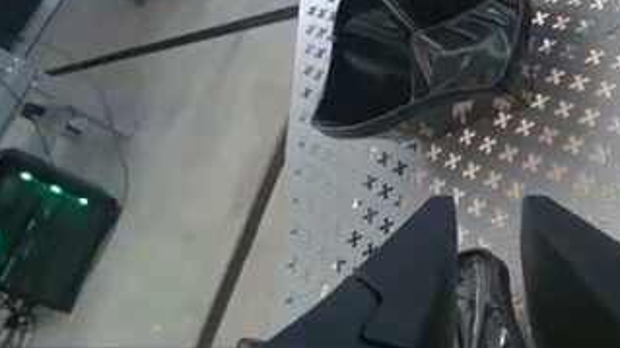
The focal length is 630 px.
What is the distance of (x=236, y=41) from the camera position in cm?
279.1

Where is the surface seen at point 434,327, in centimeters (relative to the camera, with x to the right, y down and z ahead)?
(1.4, 1.7, 7.0)

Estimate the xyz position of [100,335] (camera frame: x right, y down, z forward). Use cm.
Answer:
(-69.4, 54.3, 237.7)

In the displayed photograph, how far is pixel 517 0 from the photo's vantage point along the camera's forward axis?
0.209 metres

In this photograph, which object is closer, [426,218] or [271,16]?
[426,218]

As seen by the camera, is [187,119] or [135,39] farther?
[135,39]

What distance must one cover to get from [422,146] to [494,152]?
36 millimetres

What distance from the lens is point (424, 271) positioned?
0.076m

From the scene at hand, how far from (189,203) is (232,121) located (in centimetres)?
33.8

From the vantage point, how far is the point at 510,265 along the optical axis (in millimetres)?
197

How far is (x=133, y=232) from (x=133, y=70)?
1.153m

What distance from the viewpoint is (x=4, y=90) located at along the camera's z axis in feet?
9.083

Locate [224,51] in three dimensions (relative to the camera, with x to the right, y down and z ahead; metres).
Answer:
(-0.356, -0.534, 2.810)

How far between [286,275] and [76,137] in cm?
300.8

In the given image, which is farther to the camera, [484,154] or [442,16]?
[442,16]

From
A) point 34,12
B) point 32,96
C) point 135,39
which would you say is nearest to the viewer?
point 32,96

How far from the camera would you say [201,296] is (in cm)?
208.4

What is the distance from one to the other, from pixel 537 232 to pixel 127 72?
3.548 metres

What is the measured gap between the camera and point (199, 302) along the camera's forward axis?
2.075m

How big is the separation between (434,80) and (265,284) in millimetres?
1684

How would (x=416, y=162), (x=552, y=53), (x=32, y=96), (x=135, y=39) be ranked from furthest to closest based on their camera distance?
(x=135, y=39), (x=32, y=96), (x=416, y=162), (x=552, y=53)

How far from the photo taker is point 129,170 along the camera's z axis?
2.878 meters

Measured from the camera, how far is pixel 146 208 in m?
2.599
